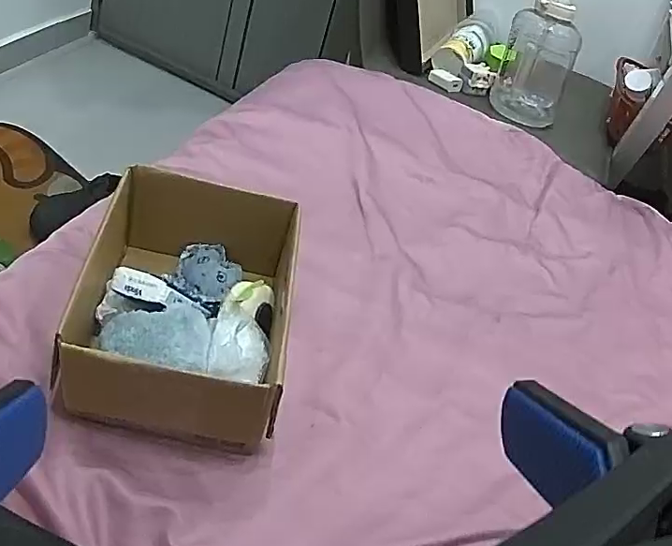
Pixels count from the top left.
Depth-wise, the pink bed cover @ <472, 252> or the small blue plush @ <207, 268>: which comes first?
the small blue plush
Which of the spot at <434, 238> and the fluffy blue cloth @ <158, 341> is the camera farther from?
the spot at <434, 238>
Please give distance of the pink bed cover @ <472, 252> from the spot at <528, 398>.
63.8 centimeters
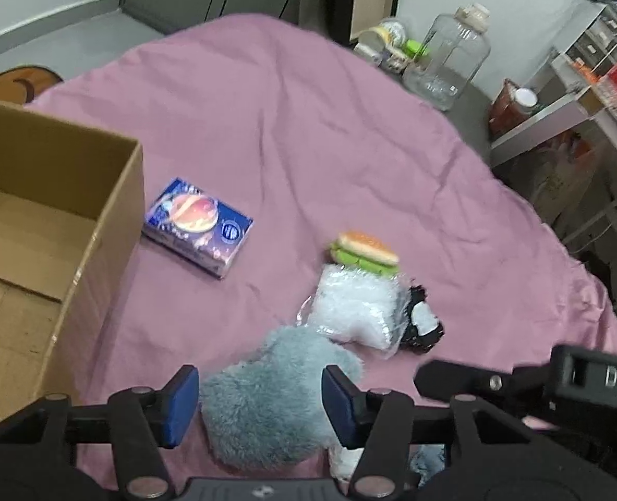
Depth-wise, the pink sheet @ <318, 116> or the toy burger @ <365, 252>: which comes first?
the toy burger
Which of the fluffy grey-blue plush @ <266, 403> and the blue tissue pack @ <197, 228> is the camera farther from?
the blue tissue pack
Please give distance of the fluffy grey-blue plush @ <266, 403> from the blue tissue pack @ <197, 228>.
14.3 centimeters
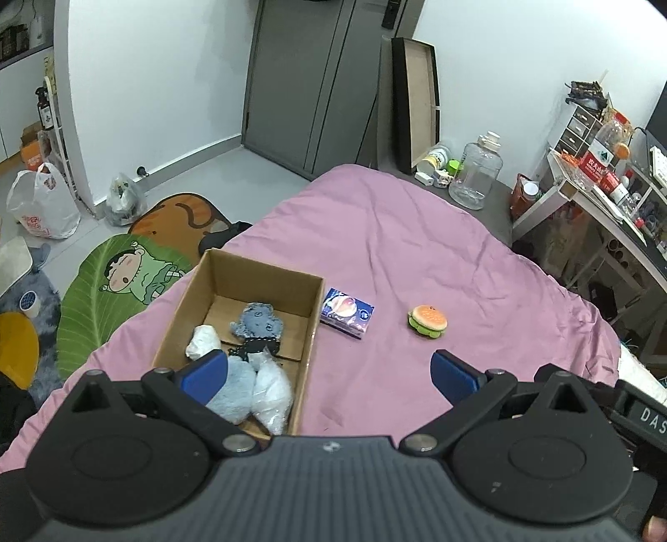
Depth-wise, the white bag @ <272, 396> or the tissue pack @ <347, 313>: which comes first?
the white bag
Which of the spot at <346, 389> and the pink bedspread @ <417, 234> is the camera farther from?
the pink bedspread @ <417, 234>
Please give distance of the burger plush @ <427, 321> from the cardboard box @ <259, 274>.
25.5 centimeters
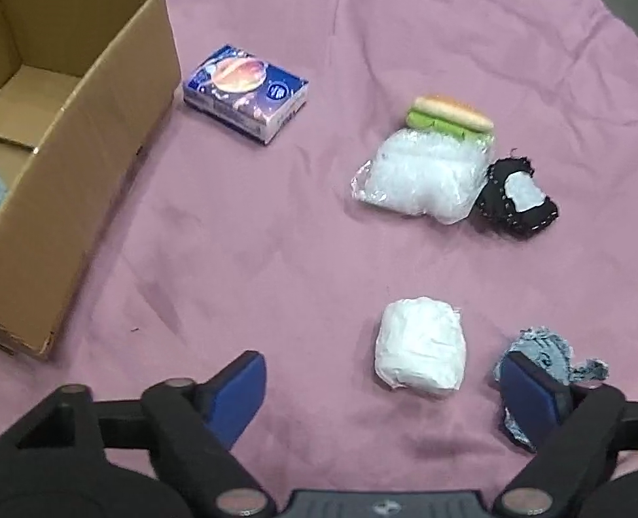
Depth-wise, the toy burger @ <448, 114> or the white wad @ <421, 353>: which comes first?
the white wad
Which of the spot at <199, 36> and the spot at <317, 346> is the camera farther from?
the spot at <199, 36>
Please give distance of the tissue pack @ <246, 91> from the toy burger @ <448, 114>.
13.4 centimeters
